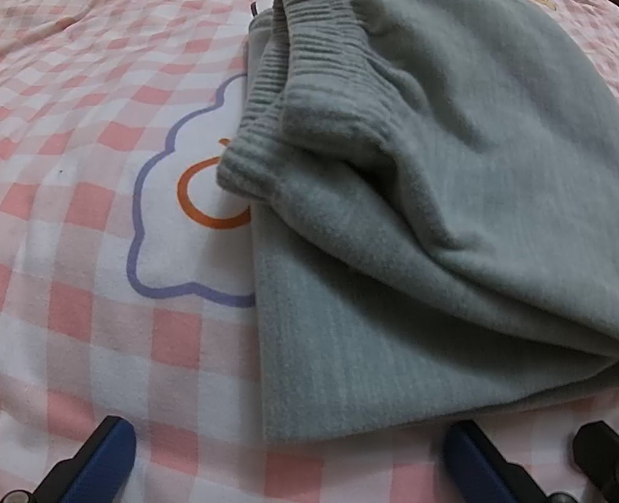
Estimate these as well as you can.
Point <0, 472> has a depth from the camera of 7.2 centimeters.
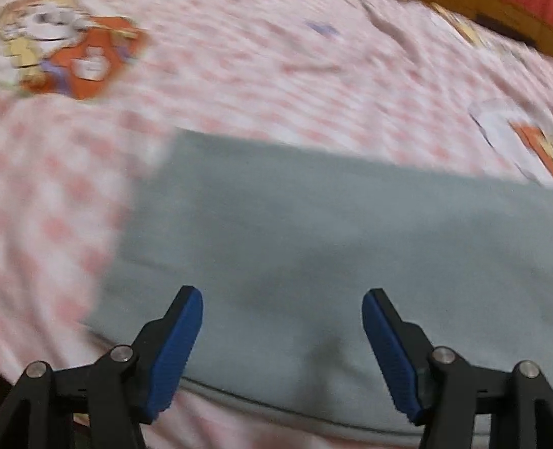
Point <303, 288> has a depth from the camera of 14.9 centimeters.
